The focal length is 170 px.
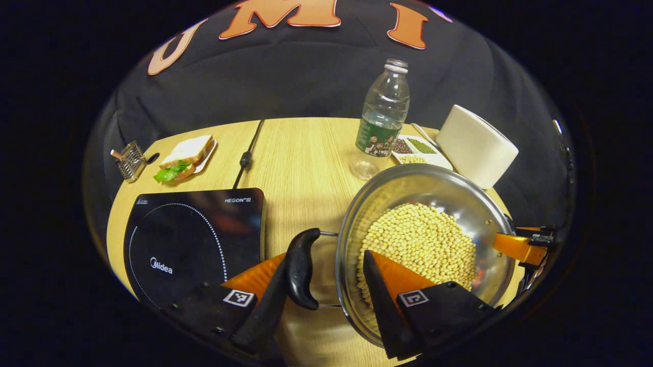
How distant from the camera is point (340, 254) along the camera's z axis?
0.366ft

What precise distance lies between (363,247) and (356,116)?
470mm

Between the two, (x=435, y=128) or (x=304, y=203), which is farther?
(x=435, y=128)

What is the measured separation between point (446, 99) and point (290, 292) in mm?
668

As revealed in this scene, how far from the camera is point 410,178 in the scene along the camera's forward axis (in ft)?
0.63

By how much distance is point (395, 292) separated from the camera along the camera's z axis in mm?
72

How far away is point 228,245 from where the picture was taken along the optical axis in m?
0.13

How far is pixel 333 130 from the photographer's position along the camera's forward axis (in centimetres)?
39.1

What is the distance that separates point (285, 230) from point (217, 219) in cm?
8.7

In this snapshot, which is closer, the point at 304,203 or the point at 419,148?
the point at 304,203

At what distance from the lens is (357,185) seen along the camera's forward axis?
0.863 feet

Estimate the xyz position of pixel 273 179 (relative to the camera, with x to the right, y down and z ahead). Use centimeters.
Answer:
(-8.5, -0.9, 25.8)

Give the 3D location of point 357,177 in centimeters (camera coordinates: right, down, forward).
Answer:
(5.5, -1.3, 27.3)

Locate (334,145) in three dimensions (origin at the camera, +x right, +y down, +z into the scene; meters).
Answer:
(0.020, -0.096, 0.343)

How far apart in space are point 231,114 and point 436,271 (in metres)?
0.66

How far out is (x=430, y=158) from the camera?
0.31 meters

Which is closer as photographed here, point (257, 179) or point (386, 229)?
point (386, 229)

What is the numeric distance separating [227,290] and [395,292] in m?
0.10

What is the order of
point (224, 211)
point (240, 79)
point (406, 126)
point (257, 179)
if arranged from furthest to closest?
point (406, 126)
point (240, 79)
point (257, 179)
point (224, 211)

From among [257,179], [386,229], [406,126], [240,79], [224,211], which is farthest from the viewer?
[406,126]

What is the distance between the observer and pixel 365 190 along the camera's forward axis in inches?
6.15

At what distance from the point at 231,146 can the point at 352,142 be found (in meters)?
0.28

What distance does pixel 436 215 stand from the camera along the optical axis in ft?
0.67
